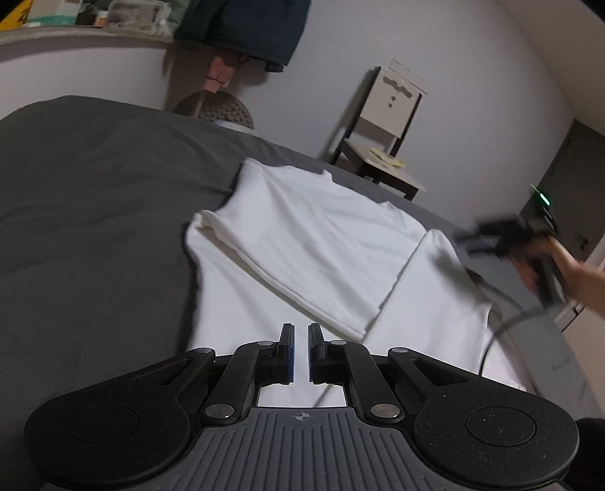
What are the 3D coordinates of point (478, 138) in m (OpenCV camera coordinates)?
(1.397, -0.999, 1.783)

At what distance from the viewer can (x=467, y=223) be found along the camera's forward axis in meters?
2.327

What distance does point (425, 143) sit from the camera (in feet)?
5.864

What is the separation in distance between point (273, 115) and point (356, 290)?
1600 millimetres

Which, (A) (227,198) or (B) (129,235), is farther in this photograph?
(A) (227,198)

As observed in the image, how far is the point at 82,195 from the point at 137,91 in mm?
1029

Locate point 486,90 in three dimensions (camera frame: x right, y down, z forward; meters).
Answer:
(1.396, -1.319, 1.510)

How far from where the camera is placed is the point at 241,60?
107.1 cm

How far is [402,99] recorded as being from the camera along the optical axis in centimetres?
150.4

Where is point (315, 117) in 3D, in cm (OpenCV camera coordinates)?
(7.5, -90.4, 159.2)

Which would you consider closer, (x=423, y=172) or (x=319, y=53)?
(x=319, y=53)

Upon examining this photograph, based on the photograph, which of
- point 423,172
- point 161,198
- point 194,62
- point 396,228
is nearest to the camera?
point 161,198

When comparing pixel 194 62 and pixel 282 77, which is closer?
pixel 194 62

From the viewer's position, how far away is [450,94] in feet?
5.063

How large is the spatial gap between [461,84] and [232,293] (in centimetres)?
218.3

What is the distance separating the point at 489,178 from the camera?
2.038 metres

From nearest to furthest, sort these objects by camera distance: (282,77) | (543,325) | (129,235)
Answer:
(129,235) → (543,325) → (282,77)

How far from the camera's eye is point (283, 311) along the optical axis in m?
0.215

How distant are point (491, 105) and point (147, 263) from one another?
8.083 feet

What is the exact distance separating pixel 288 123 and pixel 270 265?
161.0cm

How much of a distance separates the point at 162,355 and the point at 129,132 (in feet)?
1.136

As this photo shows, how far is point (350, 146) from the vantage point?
142.0 cm

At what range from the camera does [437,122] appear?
5.529 ft
